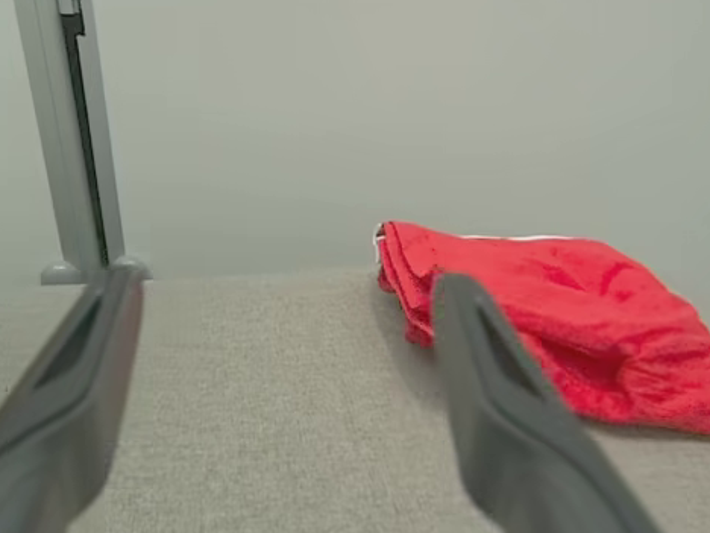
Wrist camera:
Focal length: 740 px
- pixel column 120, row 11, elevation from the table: 4.2 inches
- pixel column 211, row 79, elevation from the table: 1.8 inches
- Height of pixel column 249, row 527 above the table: 0.0 inches
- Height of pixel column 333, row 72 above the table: 2.0 inches
